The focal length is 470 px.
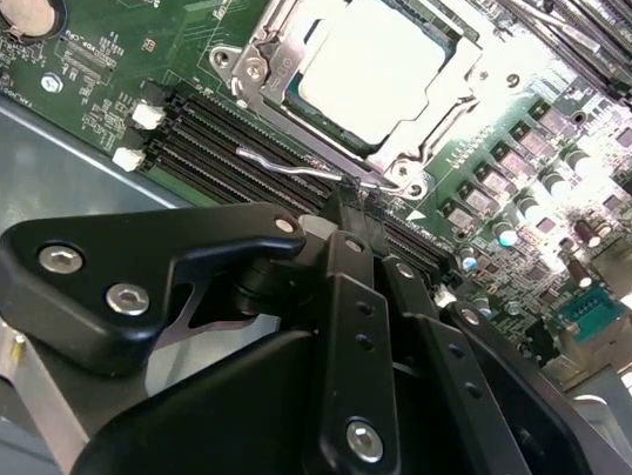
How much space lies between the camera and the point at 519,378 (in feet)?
0.328

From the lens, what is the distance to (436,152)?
0.186 metres

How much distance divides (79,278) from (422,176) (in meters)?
0.153

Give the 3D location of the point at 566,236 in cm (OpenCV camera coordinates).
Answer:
(11.3, 0.0, 20.8)

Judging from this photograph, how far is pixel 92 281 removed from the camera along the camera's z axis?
2.82 inches

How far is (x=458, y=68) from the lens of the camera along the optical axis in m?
0.167

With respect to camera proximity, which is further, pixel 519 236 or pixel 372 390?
pixel 519 236

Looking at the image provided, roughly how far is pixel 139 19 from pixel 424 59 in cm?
10.4

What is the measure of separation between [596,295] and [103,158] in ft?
0.764

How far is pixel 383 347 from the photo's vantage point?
83 millimetres

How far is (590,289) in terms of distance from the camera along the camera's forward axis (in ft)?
0.727

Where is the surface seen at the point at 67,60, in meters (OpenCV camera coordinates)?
(-0.096, -0.068, 0.179)

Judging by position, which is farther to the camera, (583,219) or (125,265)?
(583,219)

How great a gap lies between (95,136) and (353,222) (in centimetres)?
12.4

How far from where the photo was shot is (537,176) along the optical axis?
0.194m

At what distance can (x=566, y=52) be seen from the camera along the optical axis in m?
0.166

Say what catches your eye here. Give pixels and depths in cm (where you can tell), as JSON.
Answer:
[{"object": "thin wire locking lever", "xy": [288, 171]}, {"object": "silver cpu cover", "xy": [465, 91], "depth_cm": 17.5}]

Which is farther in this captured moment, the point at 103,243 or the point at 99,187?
the point at 99,187
